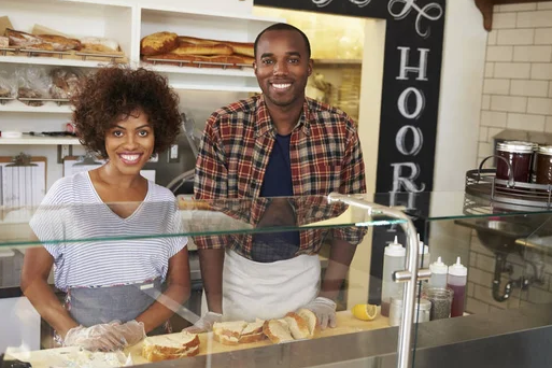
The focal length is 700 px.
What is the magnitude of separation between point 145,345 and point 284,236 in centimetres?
29

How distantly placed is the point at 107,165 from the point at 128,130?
119mm

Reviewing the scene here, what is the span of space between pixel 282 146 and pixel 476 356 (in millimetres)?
969

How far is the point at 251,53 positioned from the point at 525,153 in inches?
95.0

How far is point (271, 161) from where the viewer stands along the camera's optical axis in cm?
219

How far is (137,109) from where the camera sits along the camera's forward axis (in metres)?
2.09

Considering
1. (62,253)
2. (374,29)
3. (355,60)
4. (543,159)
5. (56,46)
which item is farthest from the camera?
(355,60)

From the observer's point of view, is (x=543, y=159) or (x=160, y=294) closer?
(x=160, y=294)

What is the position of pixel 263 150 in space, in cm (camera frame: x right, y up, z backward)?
(-4, 10, -216)

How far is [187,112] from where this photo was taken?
13.3 ft

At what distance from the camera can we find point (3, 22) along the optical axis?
132 inches

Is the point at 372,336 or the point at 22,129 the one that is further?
the point at 22,129

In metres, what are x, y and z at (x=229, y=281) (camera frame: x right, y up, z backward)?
(-0.08, -0.17, -1.23)

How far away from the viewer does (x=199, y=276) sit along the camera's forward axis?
121cm

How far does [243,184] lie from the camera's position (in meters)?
2.14

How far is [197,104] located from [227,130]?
1934mm

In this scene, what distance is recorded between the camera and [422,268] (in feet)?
4.22

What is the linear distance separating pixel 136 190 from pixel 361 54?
13.5ft

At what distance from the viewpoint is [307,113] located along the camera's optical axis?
226 centimetres

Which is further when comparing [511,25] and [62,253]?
[511,25]

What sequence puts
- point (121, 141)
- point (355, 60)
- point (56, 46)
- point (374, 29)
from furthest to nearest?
point (355, 60) → point (374, 29) → point (56, 46) → point (121, 141)

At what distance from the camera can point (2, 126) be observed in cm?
351

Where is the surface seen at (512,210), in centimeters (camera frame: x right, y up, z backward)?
(50, -6, -149)
